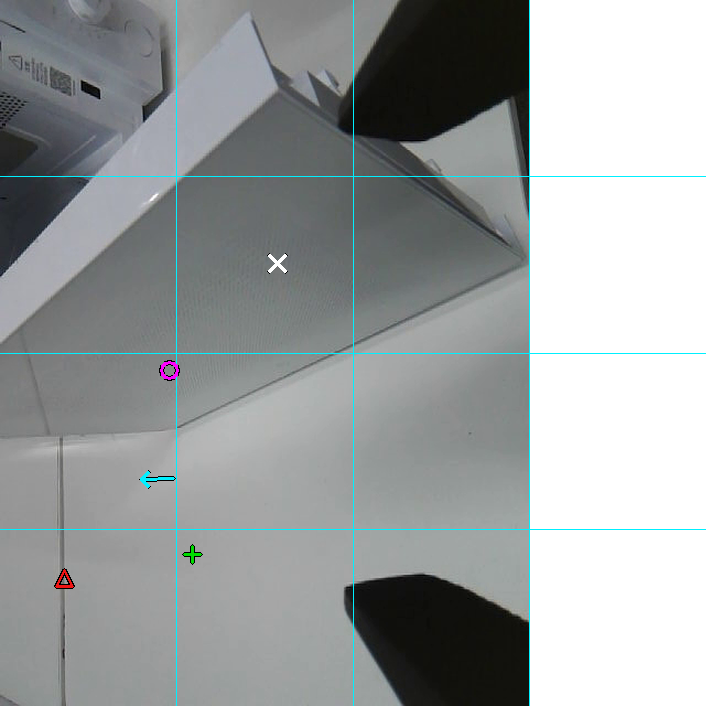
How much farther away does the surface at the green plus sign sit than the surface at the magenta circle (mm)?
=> 108
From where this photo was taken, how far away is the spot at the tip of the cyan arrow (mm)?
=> 446
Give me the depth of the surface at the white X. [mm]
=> 218
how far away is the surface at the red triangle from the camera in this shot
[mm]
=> 507
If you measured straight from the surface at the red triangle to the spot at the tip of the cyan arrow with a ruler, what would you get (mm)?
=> 125
